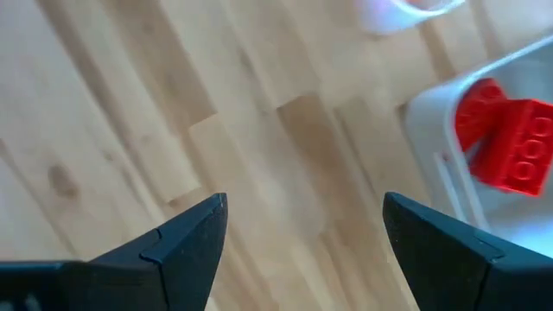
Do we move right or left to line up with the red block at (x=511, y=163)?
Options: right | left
right

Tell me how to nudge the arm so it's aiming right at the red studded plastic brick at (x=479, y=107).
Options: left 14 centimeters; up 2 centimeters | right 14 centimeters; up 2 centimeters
right 14 centimeters; up 2 centimeters

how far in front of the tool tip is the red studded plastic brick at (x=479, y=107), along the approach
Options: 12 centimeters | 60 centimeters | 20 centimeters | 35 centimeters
12 centimeters

